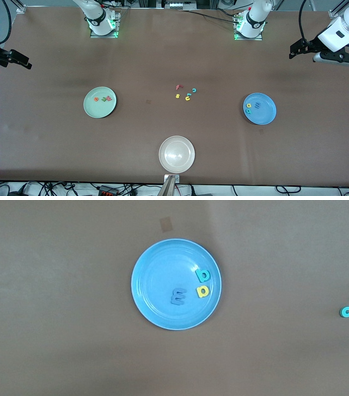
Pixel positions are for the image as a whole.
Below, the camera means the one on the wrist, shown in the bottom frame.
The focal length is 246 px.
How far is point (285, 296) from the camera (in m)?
0.571
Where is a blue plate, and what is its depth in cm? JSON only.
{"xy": [155, 272], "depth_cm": 54.7}
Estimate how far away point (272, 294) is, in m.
0.569
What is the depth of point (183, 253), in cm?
54.0
